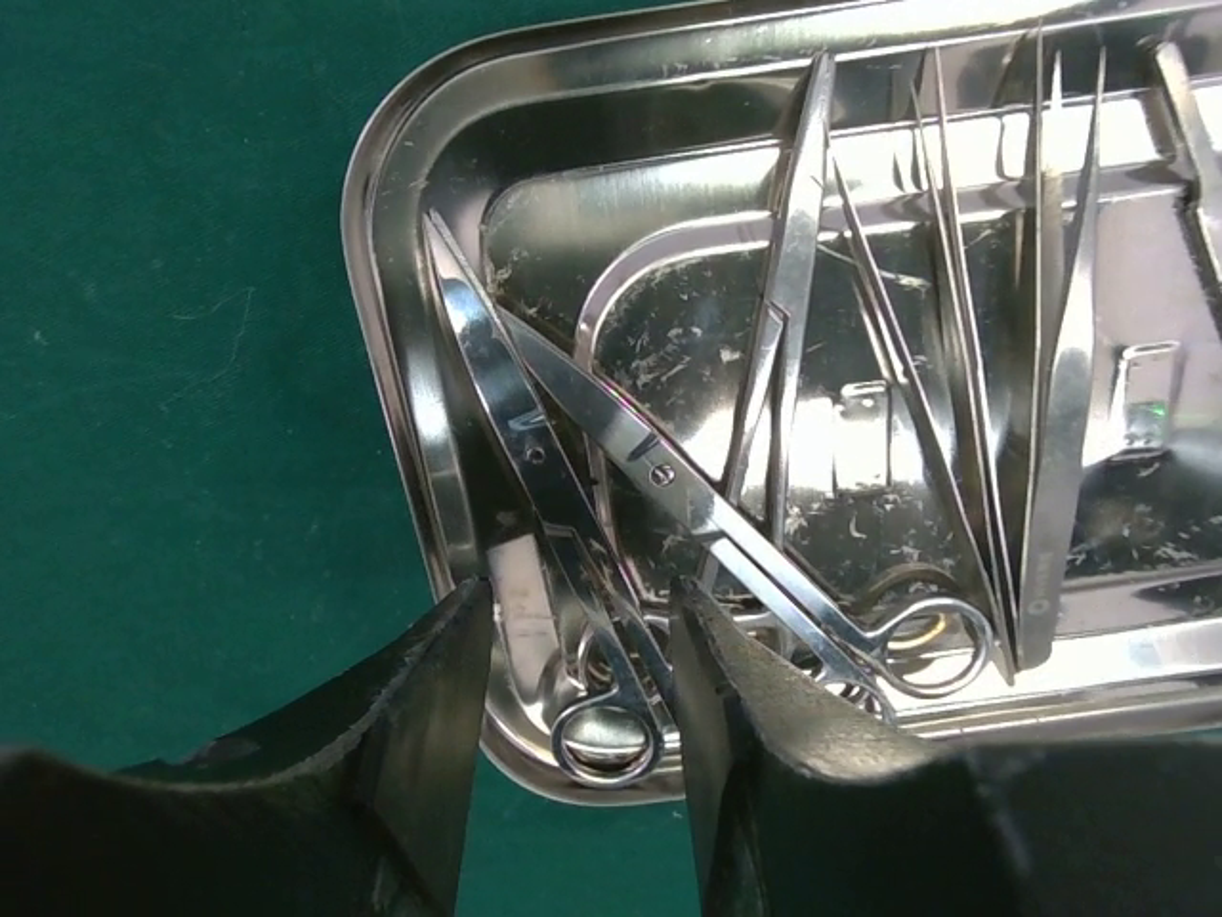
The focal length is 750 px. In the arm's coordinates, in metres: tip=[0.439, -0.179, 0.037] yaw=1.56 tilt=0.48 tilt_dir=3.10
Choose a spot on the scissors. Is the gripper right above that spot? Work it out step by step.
Scissors: at (596, 581)
Going straight down, the gripper lands at: (584, 550)
Gap right in the image ≈ 0.002 m
Gap up in the image ≈ -0.008 m
Image right, in the arm's axes = (cos(yaw), sin(yaw)) = (cos(1.56), sin(1.56)) = (0.011, 1.000)
Image up, in the arm's axes = (-sin(yaw), cos(yaw)) = (-1.000, 0.011)
Move = gap right × image right + gap up × image up = 0.002 × (0.011, 1.000) + (-0.008) × (-1.000, 0.011) = (0.008, 0.002) m
New position = tip + move = (0.439, -0.179) + (0.008, 0.002) = (0.447, -0.177) m
Length of the move = √(0.008² + 0.002²) = 0.008 m
Lined up (within 0.02 m)? 0.008 < 0.02, so yes
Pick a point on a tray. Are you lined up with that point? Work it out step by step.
Tray: at (596, 157)
Going straight down, the gripper lands at: (584, 550)
Gap right in the image ≈ 0.002 m
Gap up in the image ≈ 0.080 m
Image right, in the arm's axes = (cos(yaw), sin(yaw)) = (cos(1.56), sin(1.56)) = (0.011, 1.000)
Image up, in the arm's axes = (-sin(yaw), cos(yaw)) = (-1.000, 0.011)
Move = gap right × image right + gap up × image up = 0.002 × (0.011, 1.000) + 0.080 × (-1.000, 0.011) = (-0.080, 0.003) m
New position = tip + move = (0.439, -0.179) + (-0.080, 0.003) = (0.359, -0.176) m
Length of the move = √((-0.080)² + 0.003²) = 0.080 m
Lined up (within 0.02 m)? 0.080 ≥ 0.02, so no
